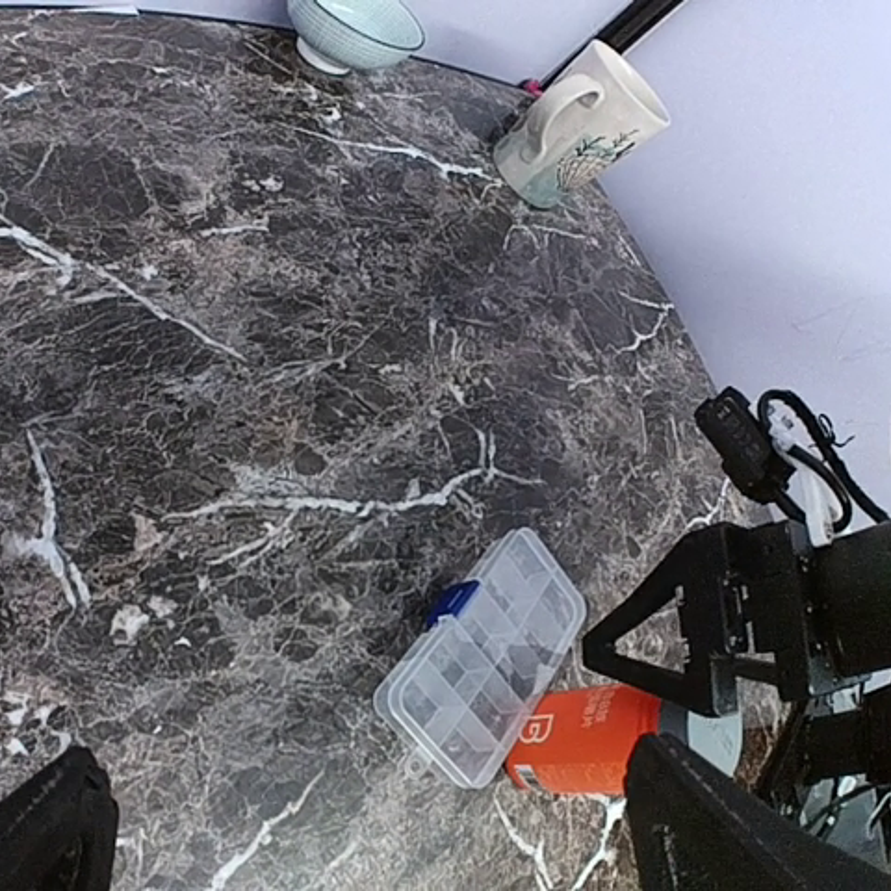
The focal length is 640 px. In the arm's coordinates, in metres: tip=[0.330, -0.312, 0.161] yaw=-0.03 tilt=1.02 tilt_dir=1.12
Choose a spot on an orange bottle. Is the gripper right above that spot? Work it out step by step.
Orange bottle: pixel (574, 747)
Where the gripper would land: (147, 757)
Gap right in the picture ≈ 0.172 m
Gap up in the picture ≈ 0.001 m
Picture right, in the arm's axes = (cos(yaw), sin(yaw)) = (cos(-0.03), sin(-0.03)) = (1.000, -0.030)
Picture up, in the arm's axes = (-sin(yaw), cos(yaw)) = (0.030, 1.000)
Move = gap right · picture right + gap up · picture up = 0.172 · (1.000, -0.030) + 0.001 · (0.030, 1.000) = (0.172, -0.004) m
Target = tip + move = (0.330, -0.312) + (0.172, -0.004) = (0.502, -0.316) m
Length of the move = √(0.172² + (-0.004)²) = 0.172 m
Lined up (within 0.02 m)? 0.172 ≥ 0.02, so no
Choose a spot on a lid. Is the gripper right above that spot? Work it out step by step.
Lid: pixel (459, 697)
Where the gripper would land: (147, 757)
Gap right in the picture ≈ 0.128 m
Gap up in the picture ≈ 0.028 m
Picture right, in the arm's axes = (cos(yaw), sin(yaw)) = (cos(-0.03), sin(-0.03)) = (1.000, -0.030)
Picture up, in the arm's axes = (-sin(yaw), cos(yaw)) = (0.030, 1.000)
Move = gap right · picture right + gap up · picture up = 0.128 · (1.000, -0.030) + 0.028 · (0.030, 1.000) = (0.129, 0.024) m
Target = tip + move = (0.330, -0.312) + (0.129, 0.024) = (0.459, -0.288) m
Length of the move = √(0.129² + 0.024²) = 0.131 m
Lined up (within 0.02 m)? 0.131 ≥ 0.02, so no
